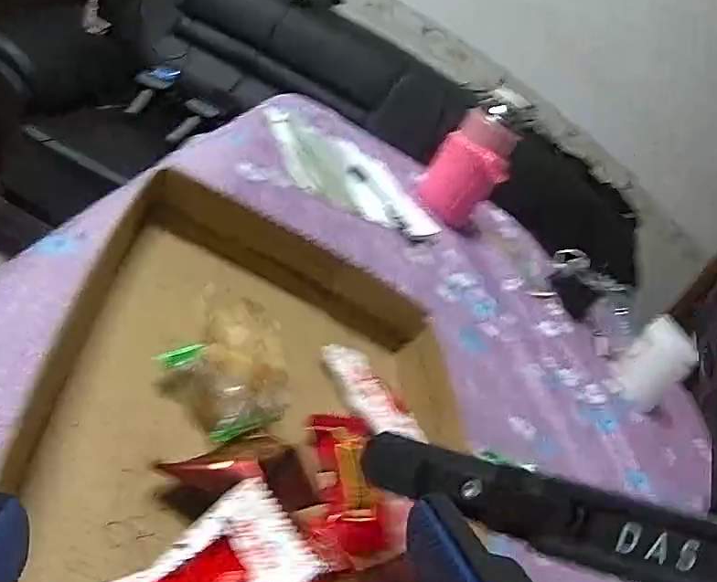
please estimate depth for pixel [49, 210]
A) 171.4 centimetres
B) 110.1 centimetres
B
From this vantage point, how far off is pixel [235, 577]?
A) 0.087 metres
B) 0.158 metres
B
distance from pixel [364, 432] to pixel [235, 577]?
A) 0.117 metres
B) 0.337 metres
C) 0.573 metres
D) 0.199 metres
A
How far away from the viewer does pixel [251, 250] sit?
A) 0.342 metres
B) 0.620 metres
A
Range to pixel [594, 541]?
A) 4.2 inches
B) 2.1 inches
A
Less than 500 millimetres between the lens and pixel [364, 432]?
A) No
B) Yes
B
